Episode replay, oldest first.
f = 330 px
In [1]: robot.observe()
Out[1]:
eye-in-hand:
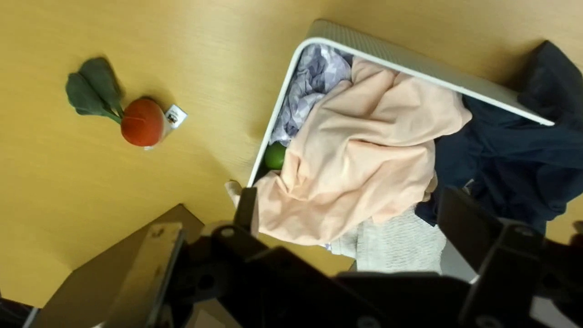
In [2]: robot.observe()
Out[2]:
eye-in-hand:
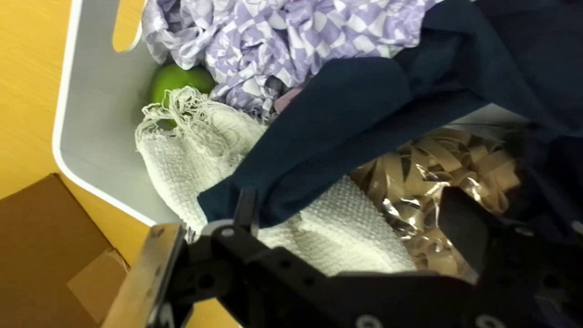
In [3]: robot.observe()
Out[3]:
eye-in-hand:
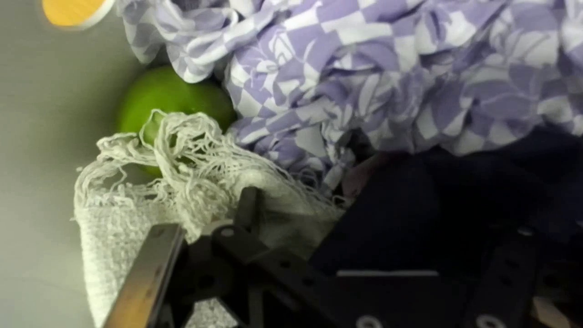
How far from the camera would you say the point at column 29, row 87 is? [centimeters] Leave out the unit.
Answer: 13.5
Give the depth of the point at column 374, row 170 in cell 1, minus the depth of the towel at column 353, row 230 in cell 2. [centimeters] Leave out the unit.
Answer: 26.1
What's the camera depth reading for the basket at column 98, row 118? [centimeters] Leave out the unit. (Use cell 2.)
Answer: 27.5
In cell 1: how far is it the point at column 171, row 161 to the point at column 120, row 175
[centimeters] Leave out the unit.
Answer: 12.2
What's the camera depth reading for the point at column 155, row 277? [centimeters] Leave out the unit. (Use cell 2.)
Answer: 8.9
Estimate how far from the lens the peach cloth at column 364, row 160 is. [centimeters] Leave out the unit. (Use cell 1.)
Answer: 46.4
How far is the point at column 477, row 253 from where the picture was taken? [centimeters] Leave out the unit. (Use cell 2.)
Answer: 12.4
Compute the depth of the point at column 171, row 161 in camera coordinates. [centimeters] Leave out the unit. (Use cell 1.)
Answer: 64.9
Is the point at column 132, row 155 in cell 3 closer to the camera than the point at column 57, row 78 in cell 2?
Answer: yep
